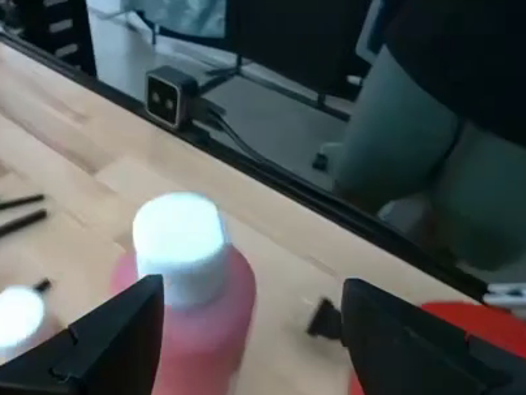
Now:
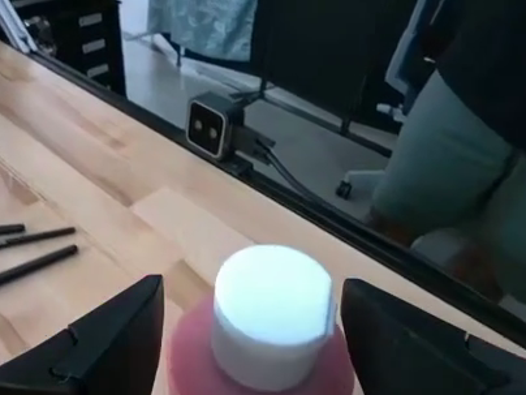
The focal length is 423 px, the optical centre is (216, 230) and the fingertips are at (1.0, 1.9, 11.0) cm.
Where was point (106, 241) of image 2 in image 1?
[73, 206]
